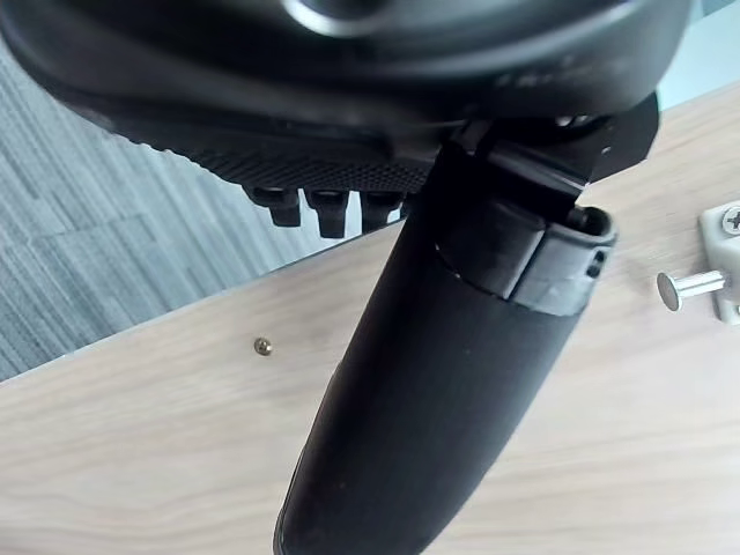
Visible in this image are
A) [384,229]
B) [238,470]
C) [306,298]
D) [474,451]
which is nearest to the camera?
[474,451]

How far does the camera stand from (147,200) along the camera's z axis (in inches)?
33.01

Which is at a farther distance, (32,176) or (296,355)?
(32,176)

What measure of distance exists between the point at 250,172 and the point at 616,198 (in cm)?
12.0

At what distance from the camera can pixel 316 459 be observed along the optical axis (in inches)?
2.63

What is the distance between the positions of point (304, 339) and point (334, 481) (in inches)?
4.61

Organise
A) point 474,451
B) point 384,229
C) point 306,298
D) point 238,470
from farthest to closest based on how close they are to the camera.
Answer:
point 238,470 > point 306,298 > point 384,229 > point 474,451

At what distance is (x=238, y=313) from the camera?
18.4cm

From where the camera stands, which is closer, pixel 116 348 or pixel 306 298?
pixel 306 298

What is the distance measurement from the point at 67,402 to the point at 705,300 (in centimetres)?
37.3

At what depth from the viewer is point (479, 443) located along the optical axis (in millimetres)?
54

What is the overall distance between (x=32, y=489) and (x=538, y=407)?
420 millimetres

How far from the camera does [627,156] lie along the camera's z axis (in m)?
0.06

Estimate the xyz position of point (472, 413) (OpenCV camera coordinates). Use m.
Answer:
(0.013, 0.018, 0.052)

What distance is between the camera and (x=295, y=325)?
0.574 feet

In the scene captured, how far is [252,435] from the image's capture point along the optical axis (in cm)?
19.9

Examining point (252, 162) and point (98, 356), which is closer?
point (252, 162)

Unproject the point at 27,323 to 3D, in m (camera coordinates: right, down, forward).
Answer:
(-0.796, 0.064, 0.763)

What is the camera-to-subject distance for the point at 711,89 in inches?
4.18

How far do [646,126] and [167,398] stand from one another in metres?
0.26

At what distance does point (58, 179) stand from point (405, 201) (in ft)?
3.06

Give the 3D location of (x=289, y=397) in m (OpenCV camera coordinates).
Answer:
(-0.051, 0.055, 0.185)

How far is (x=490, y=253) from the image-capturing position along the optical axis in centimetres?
4.7
